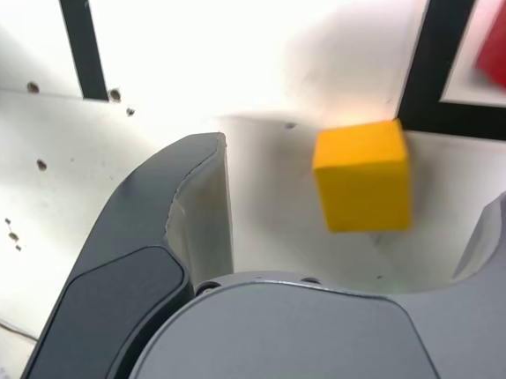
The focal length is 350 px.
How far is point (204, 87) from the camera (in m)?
0.198
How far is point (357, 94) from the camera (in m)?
0.176
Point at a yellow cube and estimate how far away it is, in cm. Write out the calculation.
Position in the image: (360, 163)
Opposite edges: (318, 185), (408, 173)
Span in pixels = sqrt((408 - 318)^2 + (185 - 173)^2) = 91 px
Physical span ≈ 3.8 cm
Depth = focal length * physical span / span in pixels = 350 * 3.8 / 91 = 14.6 cm
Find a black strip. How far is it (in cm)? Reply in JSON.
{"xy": [79, 22], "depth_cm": 19.9}
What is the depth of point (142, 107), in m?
0.218
